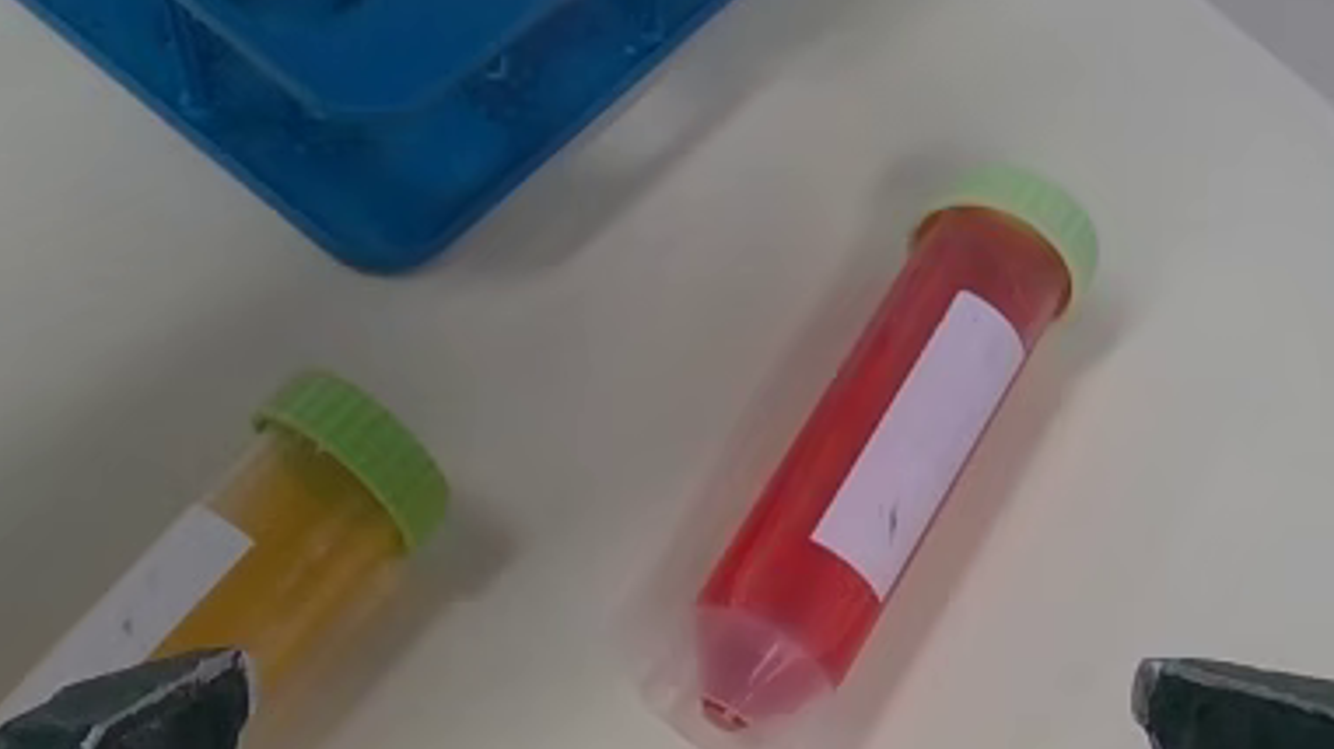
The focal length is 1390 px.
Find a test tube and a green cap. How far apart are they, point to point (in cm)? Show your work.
Test tube: pixel (999, 267), depth ≈ 25.8 cm
Green cap: pixel (320, 407), depth ≈ 22.0 cm
Difference across the image ≈ 12.3 cm
Depth difference = 25.8 − 22.0 = 3.8 cm
Total distance = √(difference across the image² + depth difference²) = √(12.3² + 3.8²) = 12.9 cm
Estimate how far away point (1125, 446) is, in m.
0.265
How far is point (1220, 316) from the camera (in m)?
0.279
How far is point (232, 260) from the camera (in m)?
0.259
